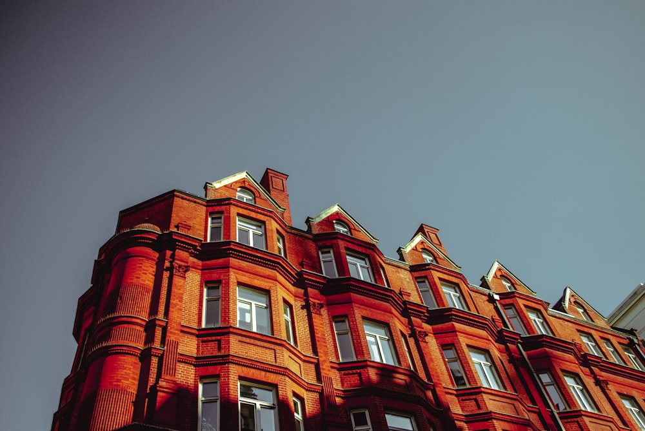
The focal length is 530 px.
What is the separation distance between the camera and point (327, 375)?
18406 millimetres

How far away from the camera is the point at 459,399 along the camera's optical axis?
21312 millimetres

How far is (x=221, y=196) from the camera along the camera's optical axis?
23781 mm

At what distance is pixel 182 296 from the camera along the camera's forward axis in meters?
17.8

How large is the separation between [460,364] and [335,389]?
744 centimetres

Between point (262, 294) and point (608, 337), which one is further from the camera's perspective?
point (608, 337)

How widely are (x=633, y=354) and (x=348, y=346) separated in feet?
78.7

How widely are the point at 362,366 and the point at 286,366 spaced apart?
331 cm

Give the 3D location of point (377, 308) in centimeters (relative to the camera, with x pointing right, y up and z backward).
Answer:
(229, -390, -2206)

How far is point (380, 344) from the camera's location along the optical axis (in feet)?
69.1

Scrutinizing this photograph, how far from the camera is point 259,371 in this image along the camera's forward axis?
16422 millimetres

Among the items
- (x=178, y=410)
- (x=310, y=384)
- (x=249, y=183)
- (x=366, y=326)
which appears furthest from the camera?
(x=249, y=183)

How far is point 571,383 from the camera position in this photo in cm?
2639

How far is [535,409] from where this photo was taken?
23219mm

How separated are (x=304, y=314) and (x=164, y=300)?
219 inches

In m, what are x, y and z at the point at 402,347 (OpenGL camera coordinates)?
(3.24, -5.30, -21.20)

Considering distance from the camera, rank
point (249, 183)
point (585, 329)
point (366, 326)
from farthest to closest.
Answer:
point (585, 329), point (249, 183), point (366, 326)

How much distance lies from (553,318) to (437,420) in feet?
53.1

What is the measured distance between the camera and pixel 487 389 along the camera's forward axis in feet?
71.4

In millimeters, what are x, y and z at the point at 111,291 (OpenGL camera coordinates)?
(-7197, -2593, -17922)

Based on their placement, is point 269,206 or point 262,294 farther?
point 269,206

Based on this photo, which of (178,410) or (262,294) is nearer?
(178,410)

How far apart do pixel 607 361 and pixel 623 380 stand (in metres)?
1.49
